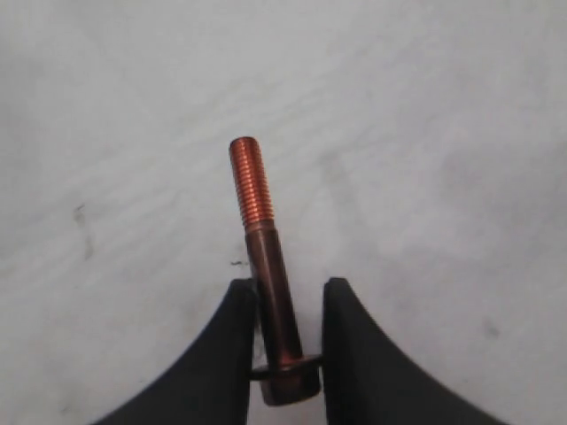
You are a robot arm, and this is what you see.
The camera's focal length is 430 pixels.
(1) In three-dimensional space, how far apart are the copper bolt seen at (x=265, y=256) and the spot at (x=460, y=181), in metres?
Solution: 0.102 m
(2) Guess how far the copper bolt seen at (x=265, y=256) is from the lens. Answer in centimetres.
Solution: 11.9 cm
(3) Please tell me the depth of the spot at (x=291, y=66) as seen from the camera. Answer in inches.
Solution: 7.2 in
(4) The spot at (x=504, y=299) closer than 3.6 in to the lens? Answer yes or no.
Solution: no
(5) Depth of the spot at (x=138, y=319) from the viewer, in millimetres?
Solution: 182 mm
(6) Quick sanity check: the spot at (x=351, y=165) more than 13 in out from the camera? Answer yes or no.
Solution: no
